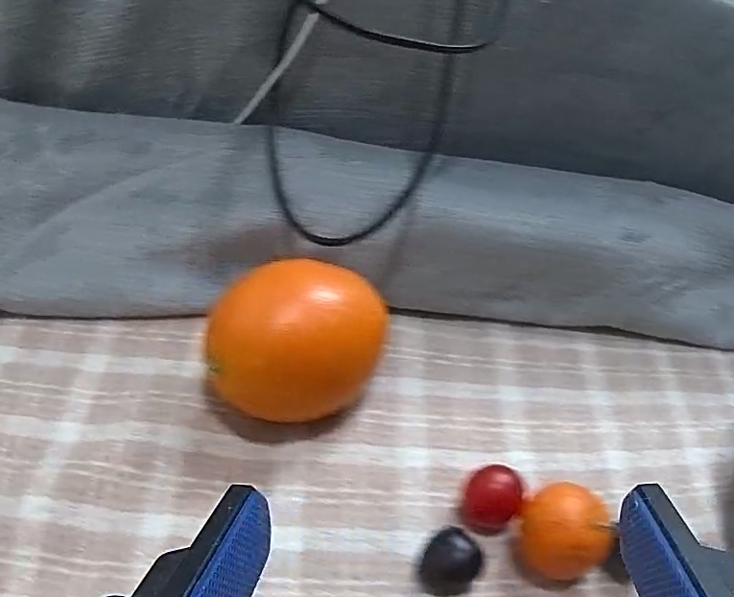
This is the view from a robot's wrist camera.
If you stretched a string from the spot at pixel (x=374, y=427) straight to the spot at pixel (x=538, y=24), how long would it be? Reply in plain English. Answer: The distance separating the spot at pixel (x=374, y=427) and the spot at pixel (x=538, y=24) is roughly 206mm.
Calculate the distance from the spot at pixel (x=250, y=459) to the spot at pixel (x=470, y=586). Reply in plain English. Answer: The segment joining the spot at pixel (x=250, y=459) and the spot at pixel (x=470, y=586) has a length of 99mm.
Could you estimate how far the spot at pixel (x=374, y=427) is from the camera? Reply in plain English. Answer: The spot at pixel (x=374, y=427) lies at roughly 249mm from the camera.
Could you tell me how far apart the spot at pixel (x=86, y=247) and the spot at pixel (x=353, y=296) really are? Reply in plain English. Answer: The spot at pixel (x=353, y=296) lies at a distance from the spot at pixel (x=86, y=247) of about 135mm.
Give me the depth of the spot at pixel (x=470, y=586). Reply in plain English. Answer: The camera is separated from the spot at pixel (x=470, y=586) by 198mm.
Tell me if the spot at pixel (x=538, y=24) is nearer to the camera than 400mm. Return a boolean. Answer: True
